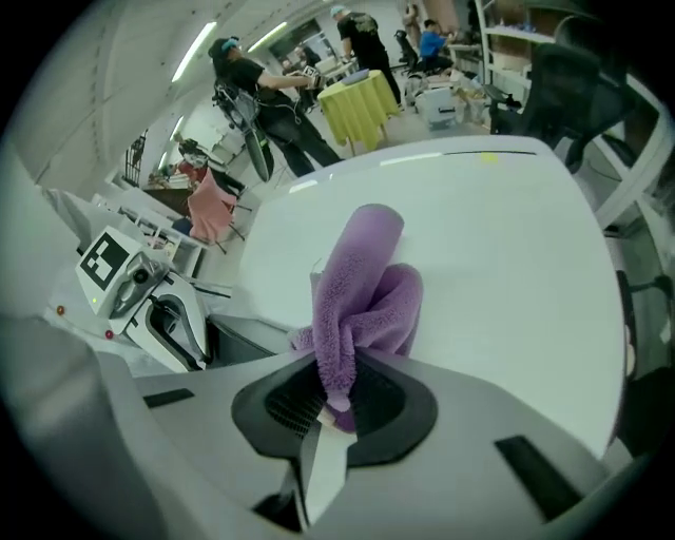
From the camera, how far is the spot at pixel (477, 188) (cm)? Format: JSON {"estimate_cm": 16.0}
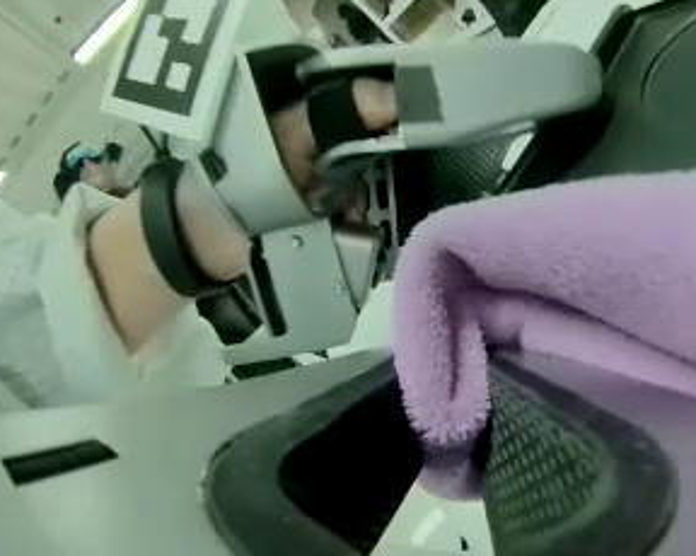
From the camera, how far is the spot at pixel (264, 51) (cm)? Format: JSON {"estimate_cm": 10.2}
